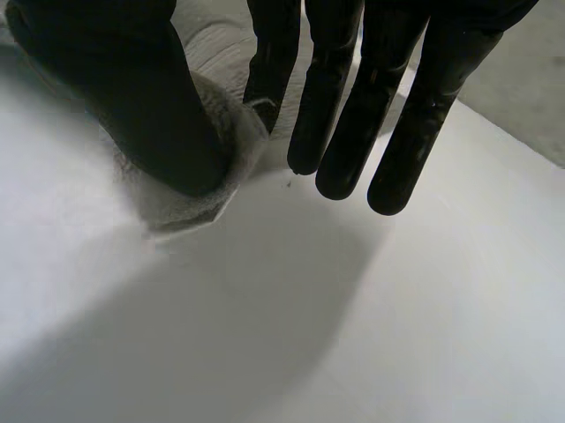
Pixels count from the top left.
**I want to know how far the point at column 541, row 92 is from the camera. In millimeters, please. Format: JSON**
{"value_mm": 482}

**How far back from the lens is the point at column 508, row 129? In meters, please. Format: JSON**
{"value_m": 0.517}

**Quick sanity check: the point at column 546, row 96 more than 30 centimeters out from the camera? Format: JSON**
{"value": true}

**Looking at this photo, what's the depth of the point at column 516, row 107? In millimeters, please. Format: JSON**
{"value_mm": 504}

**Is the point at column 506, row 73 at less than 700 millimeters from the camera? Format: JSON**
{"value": true}

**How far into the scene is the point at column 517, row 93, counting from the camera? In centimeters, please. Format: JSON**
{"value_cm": 49.7}

